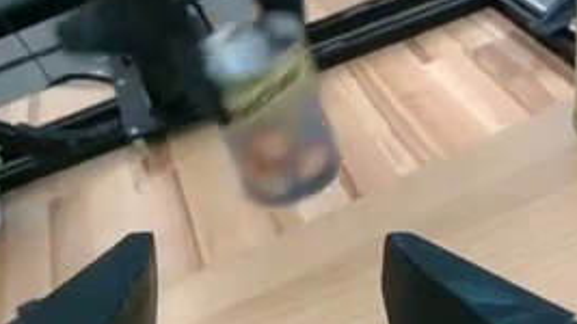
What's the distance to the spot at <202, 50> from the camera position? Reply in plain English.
The spot at <202, 50> appears at a camera distance of 39.1 cm.

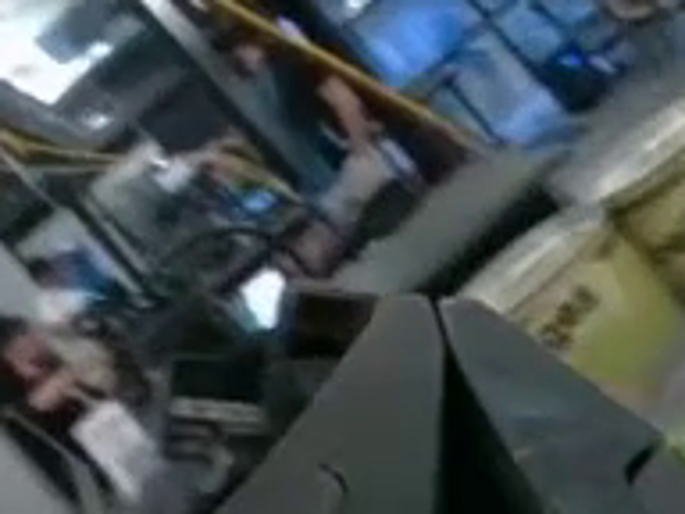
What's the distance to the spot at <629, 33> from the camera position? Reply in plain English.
The spot at <629, 33> appears at a camera distance of 464.9 cm.

